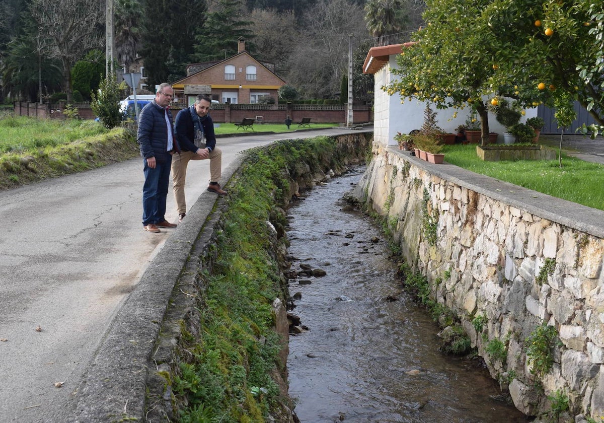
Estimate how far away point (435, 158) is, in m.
12.09
